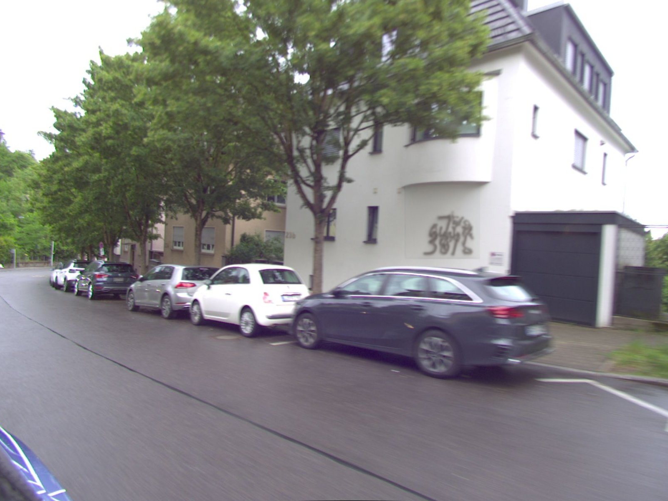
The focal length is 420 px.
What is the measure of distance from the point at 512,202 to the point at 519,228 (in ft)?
2.31

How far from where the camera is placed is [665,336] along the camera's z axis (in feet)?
27.3

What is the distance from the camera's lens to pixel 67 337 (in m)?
8.31

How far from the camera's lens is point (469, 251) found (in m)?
11.6

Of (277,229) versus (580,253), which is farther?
(277,229)

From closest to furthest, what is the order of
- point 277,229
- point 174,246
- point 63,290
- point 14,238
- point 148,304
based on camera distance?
point 148,304
point 63,290
point 277,229
point 174,246
point 14,238

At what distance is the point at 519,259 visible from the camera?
10917 millimetres

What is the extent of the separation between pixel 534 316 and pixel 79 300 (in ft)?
57.9

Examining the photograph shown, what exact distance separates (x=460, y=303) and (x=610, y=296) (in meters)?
6.17

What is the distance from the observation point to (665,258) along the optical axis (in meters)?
20.1

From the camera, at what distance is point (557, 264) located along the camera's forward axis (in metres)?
10.2

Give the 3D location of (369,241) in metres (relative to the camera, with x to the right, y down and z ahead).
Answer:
(1.24, -0.32, 14.50)

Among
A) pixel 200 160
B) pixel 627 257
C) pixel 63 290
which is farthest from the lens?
pixel 63 290

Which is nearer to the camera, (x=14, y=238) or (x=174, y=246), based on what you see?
(x=174, y=246)

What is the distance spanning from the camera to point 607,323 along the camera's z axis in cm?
932

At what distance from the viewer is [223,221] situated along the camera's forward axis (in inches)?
758

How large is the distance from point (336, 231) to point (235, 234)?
366 inches

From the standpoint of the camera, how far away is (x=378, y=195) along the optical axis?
14090 mm

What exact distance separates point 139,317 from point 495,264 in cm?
998

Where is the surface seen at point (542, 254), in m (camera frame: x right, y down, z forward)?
(5.40, 0.11, 10.51)

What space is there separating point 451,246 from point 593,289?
12.6 ft

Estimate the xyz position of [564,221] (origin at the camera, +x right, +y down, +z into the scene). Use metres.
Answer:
(5.67, -0.71, 10.01)

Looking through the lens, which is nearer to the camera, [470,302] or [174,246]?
[470,302]
